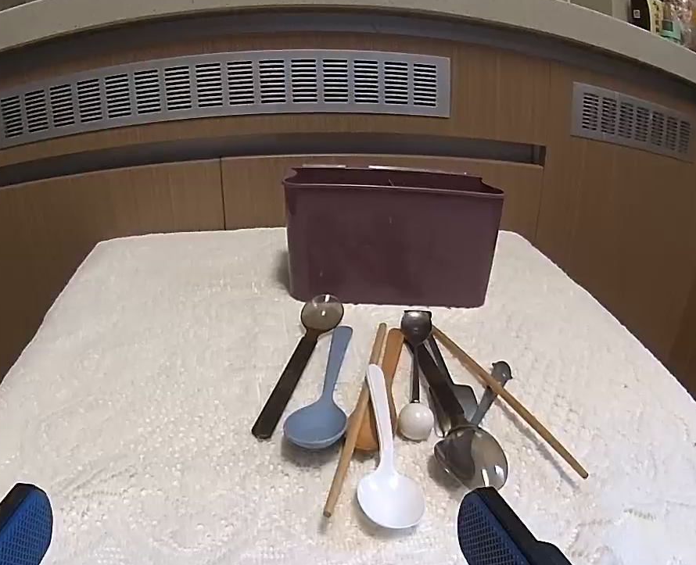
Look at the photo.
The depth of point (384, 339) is 367mm.
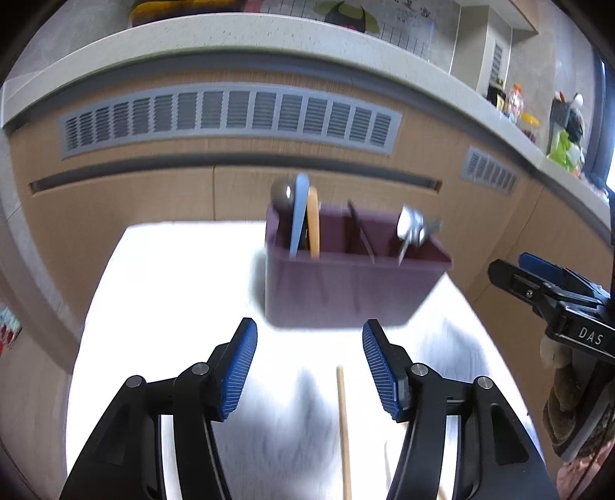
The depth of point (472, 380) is 216mm.
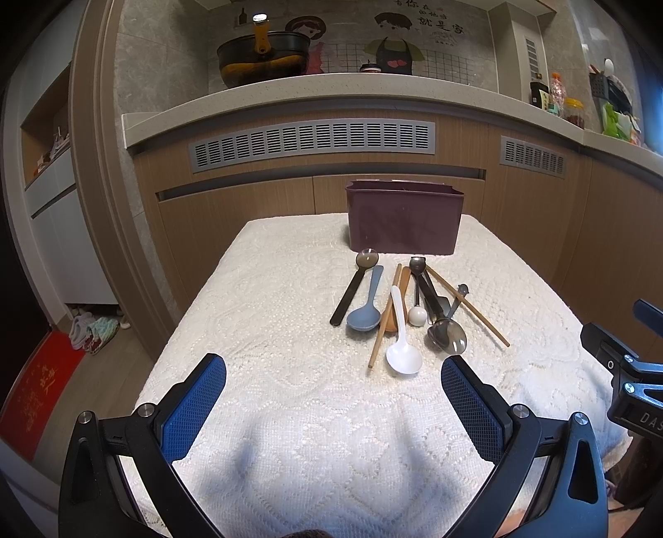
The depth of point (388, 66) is 793mm.
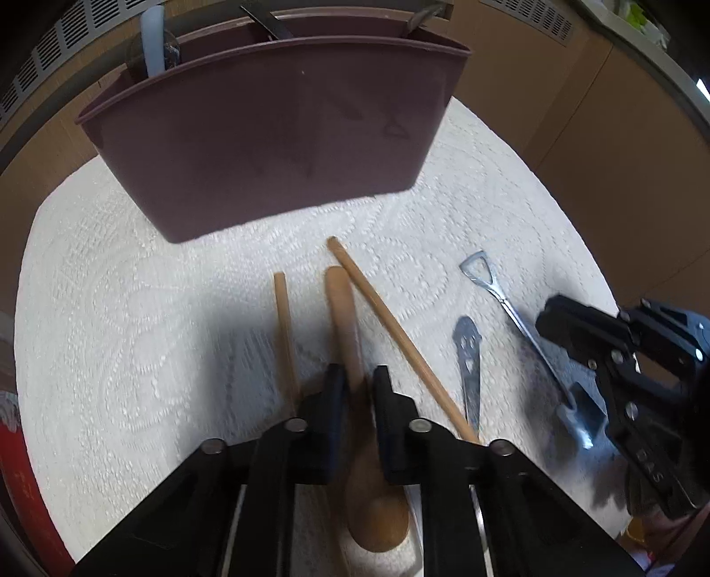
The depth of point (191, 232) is 140mm.
